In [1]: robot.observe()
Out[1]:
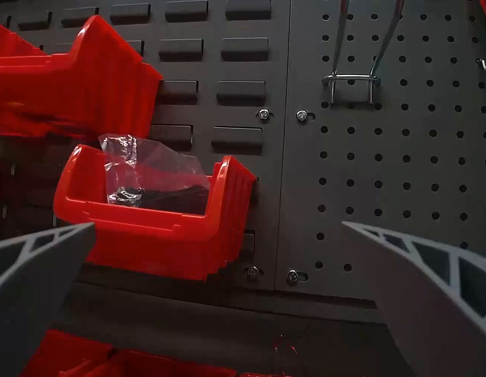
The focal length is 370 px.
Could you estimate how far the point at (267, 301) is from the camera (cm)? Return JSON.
{"value_cm": 34.5}
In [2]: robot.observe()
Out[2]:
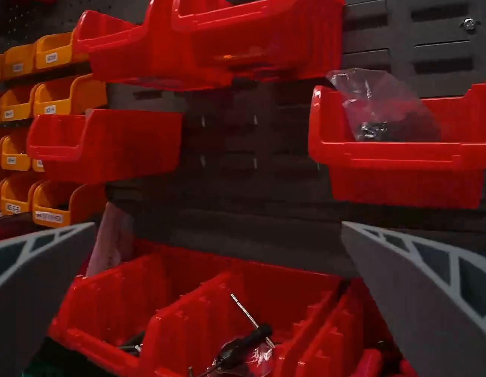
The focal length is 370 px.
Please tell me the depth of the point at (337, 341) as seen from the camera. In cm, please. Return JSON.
{"value_cm": 26.0}
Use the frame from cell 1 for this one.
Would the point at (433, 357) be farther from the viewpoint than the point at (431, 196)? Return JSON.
{"value": false}
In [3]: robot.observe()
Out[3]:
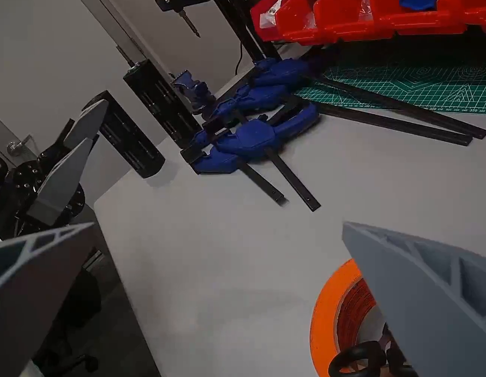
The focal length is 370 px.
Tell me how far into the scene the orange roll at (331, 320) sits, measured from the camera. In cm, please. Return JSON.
{"value_cm": 26.1}
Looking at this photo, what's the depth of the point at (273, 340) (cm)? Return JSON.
{"value_cm": 35.1}
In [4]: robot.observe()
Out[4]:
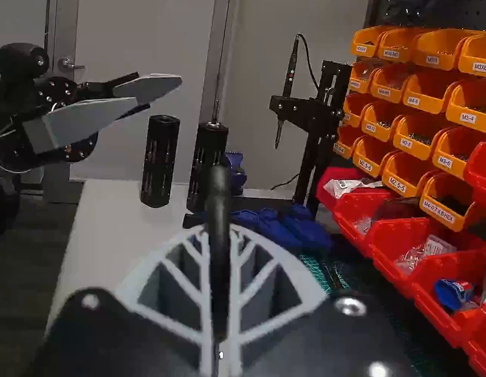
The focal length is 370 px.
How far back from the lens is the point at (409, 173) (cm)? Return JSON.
{"value_cm": 67.4}
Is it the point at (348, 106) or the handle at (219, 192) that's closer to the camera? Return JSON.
{"value": "handle at (219, 192)"}
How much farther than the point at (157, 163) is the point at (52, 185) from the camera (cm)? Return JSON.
{"value_cm": 164.7}
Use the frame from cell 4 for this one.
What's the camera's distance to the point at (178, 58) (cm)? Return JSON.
{"value_cm": 224.5}
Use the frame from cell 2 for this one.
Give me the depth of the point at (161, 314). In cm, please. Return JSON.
{"value_cm": 28.7}
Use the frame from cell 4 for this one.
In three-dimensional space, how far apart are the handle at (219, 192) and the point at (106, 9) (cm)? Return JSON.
{"value_cm": 230.8}
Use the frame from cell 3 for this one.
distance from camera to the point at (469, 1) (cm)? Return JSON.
{"value_cm": 31.9}
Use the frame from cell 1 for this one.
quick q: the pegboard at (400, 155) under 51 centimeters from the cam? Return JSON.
{"value": true}
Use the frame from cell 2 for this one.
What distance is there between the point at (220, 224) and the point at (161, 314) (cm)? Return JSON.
{"value_cm": 18.1}
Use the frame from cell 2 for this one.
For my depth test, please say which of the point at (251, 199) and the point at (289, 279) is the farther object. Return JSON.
{"value": "point at (251, 199)"}
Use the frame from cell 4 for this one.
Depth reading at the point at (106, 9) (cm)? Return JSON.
{"value_cm": 199.9}
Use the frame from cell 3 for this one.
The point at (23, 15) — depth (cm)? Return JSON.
{"value_cm": 184.1}
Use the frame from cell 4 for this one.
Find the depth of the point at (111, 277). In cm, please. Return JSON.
{"value_cm": 57.7}
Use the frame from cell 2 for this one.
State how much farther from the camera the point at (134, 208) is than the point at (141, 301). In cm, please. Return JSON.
{"value_cm": 13.6}
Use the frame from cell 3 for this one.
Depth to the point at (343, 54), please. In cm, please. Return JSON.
{"value_cm": 66.7}
